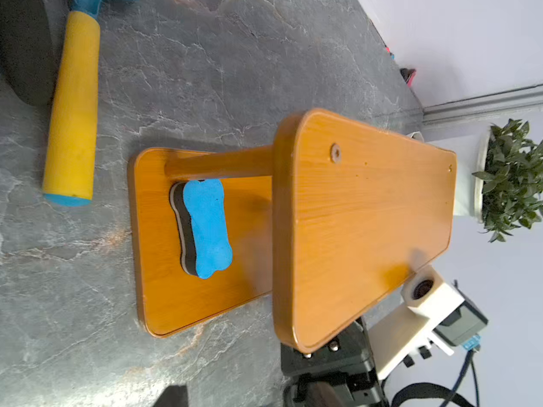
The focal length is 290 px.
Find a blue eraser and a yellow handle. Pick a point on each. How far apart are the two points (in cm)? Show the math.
Blue eraser: at (197, 197), depth ≈ 21.5 cm
Yellow handle: at (74, 118), depth ≈ 16.1 cm
Gap in the image plane ≈ 6.9 cm
Depth gap = 21.5 - 16.1 = 5.4 cm
Distance = √(gap in the image plane² + depth gap²) = √(6.9² + 5.4²) = 8.8 cm
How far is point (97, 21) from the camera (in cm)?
18.4
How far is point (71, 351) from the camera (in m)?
0.19
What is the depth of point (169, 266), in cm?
22.6
